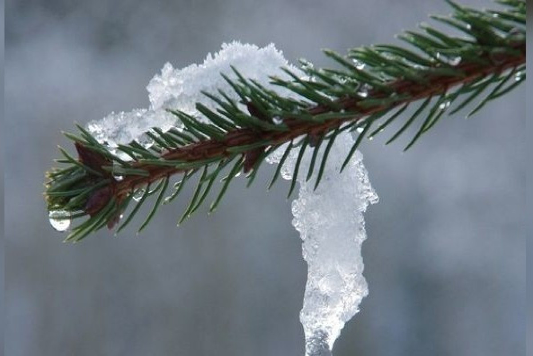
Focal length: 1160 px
Prompt: From the camera, how far is the icy clump at pixel x=191, y=91? No need to be exact.
Response: 11 inches

